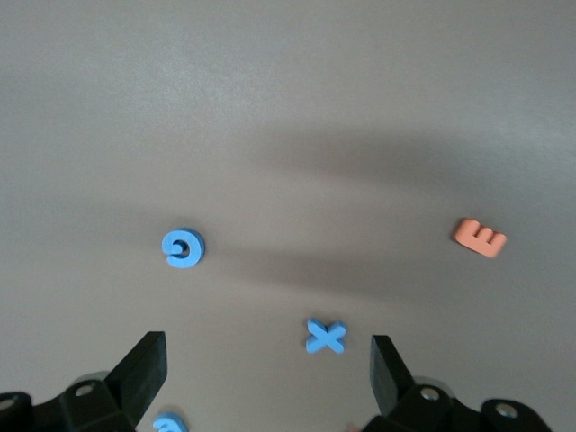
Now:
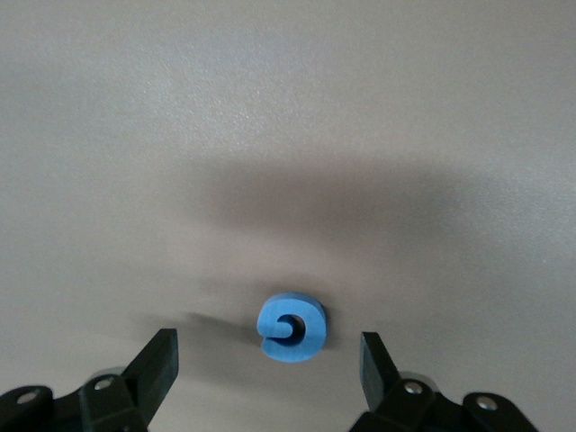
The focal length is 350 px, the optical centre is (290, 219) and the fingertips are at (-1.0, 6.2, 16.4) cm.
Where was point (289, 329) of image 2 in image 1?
[180, 249]
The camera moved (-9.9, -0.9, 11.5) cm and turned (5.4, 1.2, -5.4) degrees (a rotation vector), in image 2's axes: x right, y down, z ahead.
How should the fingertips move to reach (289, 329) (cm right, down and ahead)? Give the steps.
In image 1: (180, 249)
Lens distortion: small
Without the rotation = (180, 249) rotated by (-5.4, -1.2, 5.4) degrees = (167, 272)
Shift in x = 167 - 289 = -122 px
Pixels from centre = 167 - 290 = -123 px
Depth = (focal length * move right - pixels from centre * move ahead) / shift = (350 * (-9.9) - (-123) * 11.5) / (-122) = (-3465 - (-1414.5)) / (-122) = -2050.5 / (-122) = 16.8 cm
Right of the camera = (x - centre x) * depth / focal length = (289 - 290) * 16.8 / 350 = 0.0 cm
Down from the camera = (y - centre y) * depth / focal length = (329 - 219) * 16.8 / 350 = 5.3 cm
From the fingertips = (right, down, depth) - fingertips = (0.0, 5.3, 16.8) - (-1.0, 6.2, 16.4) = (1.0, -0.9, 0.4) cm
Between the fingers? yes
